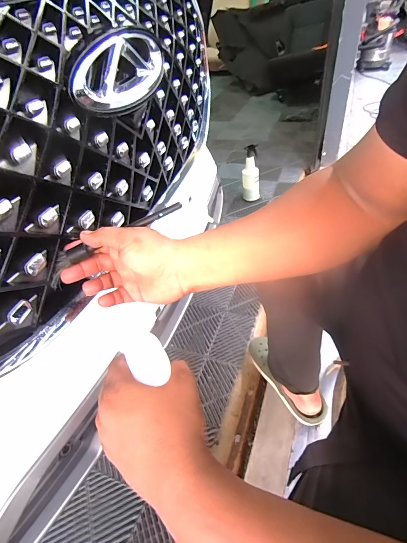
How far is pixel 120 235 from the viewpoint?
1.149 feet

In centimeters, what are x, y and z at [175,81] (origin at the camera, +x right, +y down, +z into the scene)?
(-5.3, -35.3, 57.1)

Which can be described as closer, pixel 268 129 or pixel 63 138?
pixel 63 138

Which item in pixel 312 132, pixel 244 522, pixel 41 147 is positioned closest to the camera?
pixel 244 522

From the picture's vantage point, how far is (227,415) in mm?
902

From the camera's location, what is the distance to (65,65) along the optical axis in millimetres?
336

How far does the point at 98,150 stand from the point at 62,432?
41.0 cm

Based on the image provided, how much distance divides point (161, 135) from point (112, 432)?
47.8cm

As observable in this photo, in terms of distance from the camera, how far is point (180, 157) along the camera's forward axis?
2.236ft

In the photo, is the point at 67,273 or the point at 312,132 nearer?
the point at 67,273

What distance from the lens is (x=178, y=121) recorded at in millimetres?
619

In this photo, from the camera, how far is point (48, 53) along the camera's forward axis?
1.086 feet

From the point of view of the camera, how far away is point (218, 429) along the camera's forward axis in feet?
2.845

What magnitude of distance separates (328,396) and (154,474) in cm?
83.5

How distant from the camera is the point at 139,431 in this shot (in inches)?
9.81

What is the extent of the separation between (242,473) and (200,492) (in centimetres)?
71.4

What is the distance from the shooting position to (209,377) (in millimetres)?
979

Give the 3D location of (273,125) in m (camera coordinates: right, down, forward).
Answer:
(0.583, -1.206, 2.543)

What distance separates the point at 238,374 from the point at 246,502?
788mm

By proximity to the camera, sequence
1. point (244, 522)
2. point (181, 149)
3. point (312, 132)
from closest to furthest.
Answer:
point (244, 522) < point (181, 149) < point (312, 132)

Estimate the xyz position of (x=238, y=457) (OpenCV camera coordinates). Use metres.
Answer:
(0.097, 0.509, 0.839)

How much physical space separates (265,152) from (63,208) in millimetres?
2128

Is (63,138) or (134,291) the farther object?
(134,291)
